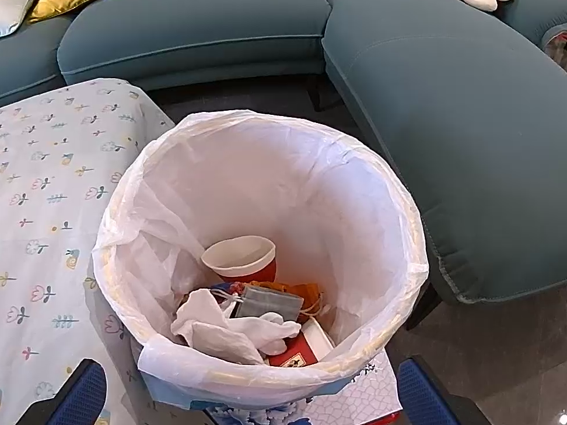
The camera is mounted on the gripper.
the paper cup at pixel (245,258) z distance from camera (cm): 42.3
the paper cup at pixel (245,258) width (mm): 52
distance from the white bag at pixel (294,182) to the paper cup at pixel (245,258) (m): 0.107
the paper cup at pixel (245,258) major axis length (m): 0.088
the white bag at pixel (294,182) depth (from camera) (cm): 37.9
